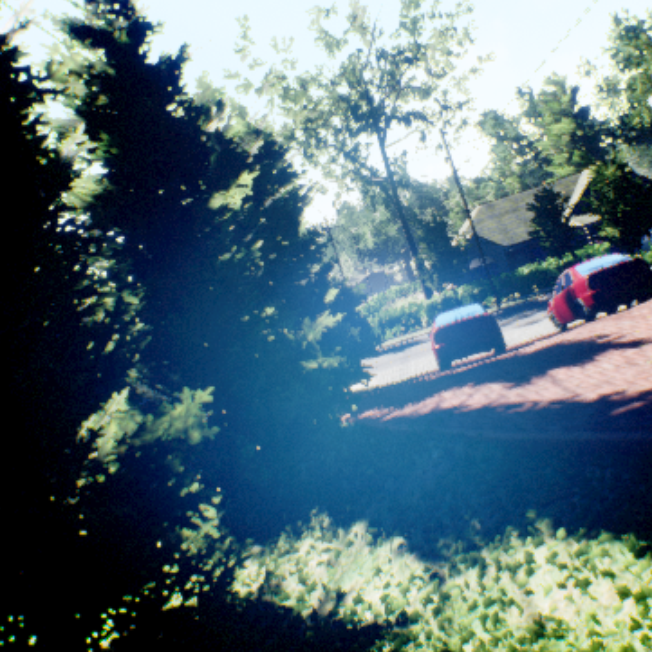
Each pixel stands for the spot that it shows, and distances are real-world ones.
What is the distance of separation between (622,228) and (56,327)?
2469 centimetres

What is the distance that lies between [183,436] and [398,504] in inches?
107

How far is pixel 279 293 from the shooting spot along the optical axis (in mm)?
17036

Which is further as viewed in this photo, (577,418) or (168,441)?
(577,418)

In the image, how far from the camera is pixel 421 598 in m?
5.80

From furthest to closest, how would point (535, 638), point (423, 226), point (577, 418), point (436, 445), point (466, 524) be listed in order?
point (423, 226), point (436, 445), point (577, 418), point (466, 524), point (535, 638)

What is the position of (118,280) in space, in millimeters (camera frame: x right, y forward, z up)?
(-2327, 6839, 574)

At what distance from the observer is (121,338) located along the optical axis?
256 inches

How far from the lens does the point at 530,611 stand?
4928mm

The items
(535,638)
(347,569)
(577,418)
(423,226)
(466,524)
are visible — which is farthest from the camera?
(423,226)

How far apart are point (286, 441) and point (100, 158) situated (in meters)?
6.20

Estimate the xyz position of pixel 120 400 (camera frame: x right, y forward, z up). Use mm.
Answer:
(-2752, 8484, -910)

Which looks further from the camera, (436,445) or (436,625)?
(436,445)

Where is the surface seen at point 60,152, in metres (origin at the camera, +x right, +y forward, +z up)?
(-3.15, 7.00, 2.12)

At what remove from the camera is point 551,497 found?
6.02m

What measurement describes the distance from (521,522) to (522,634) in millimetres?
1489

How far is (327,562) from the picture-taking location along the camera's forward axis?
23.9ft

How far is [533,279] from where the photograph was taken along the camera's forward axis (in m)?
37.6

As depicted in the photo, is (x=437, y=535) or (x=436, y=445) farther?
(x=436, y=445)

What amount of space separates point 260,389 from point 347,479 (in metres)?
3.44

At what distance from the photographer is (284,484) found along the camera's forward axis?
9807mm

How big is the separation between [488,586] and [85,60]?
1062 centimetres

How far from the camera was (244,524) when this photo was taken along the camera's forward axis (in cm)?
928
